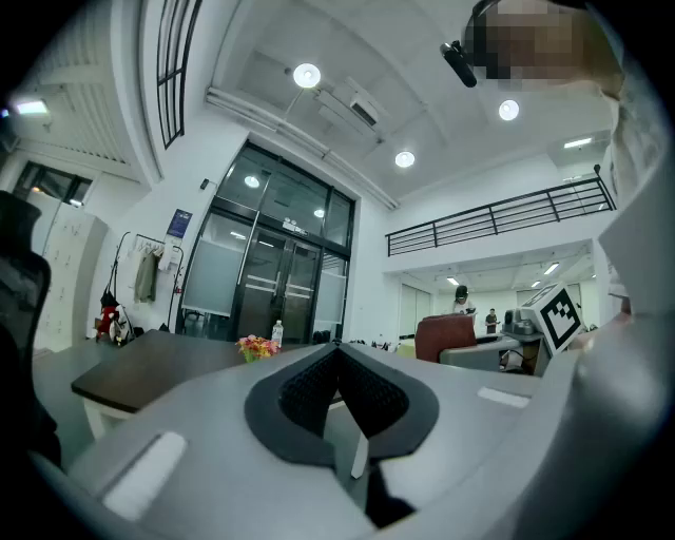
The z-distance from the camera to the bottle at column 277, row 331 is 1.03 meters.
Measured from the camera, the surface at column 239, row 359 is 0.67 meters away.
Of the surface at column 220, row 160 and the surface at column 269, row 210, the one farther from the camera is the surface at column 269, row 210.
The Euclidean distance from the bottle at column 277, row 331 to the surface at column 239, row 359 measures 0.37 meters.
As the crow flies, the surface at column 379, row 203 to the surface at column 263, row 148 is 3.78 meters.
From the viewpoint of this photo, the surface at column 344, row 196 is 4.52 meters away.
Measured in 3D, the distance from the surface at column 344, row 196 to the surface at column 325, row 231 is 1.44 meters.
The picture puts the surface at column 379, row 203 at a depth of 5.04 meters.
